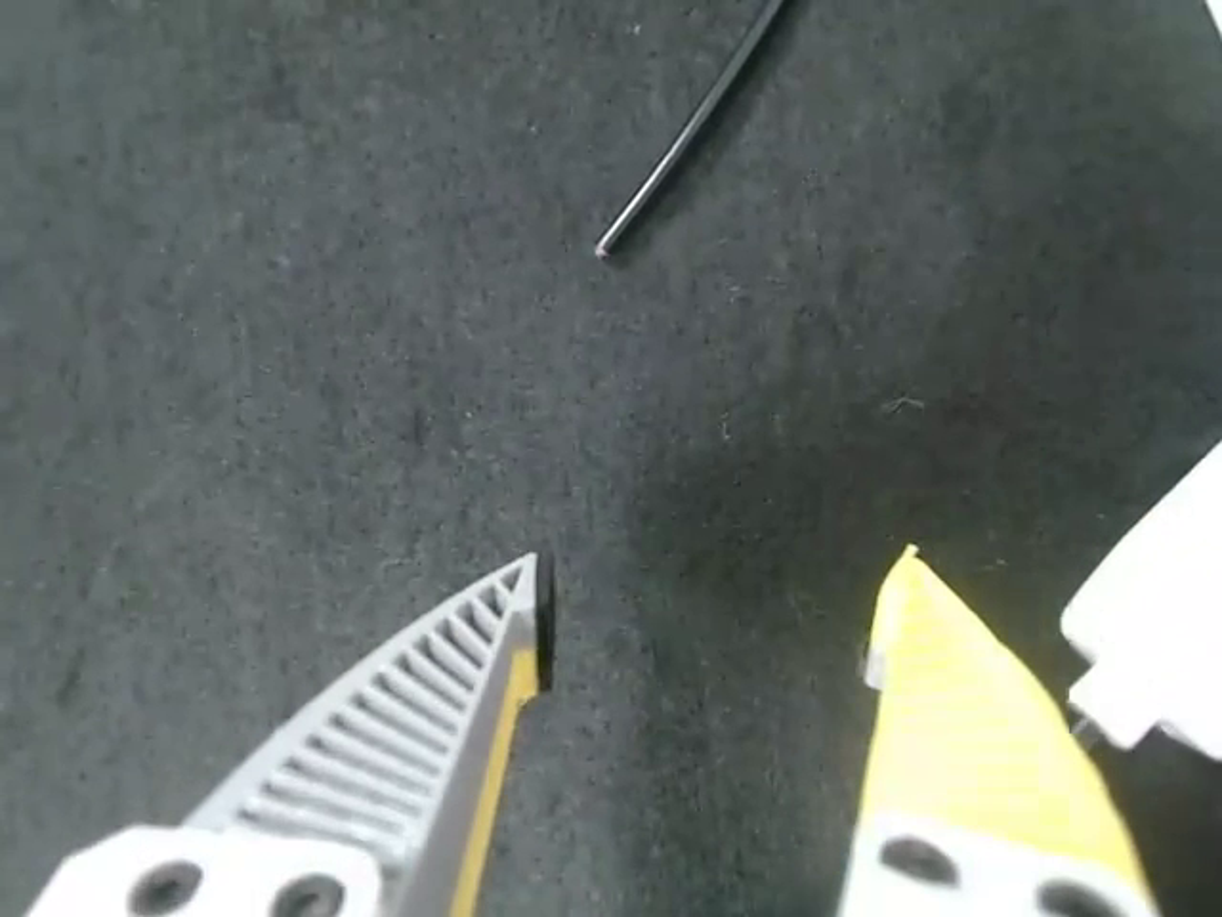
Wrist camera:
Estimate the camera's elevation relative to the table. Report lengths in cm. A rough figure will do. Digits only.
16
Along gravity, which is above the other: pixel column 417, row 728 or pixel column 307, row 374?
pixel column 417, row 728
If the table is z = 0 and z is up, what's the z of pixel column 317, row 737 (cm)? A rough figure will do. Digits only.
7
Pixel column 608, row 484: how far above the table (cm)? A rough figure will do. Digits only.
0
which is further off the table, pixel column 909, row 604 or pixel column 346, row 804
pixel column 346, row 804
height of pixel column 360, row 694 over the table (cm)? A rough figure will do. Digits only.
6
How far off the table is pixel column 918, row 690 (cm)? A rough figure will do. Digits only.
5
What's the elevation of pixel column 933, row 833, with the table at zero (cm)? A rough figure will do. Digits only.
7
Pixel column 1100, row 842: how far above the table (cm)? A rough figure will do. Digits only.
7
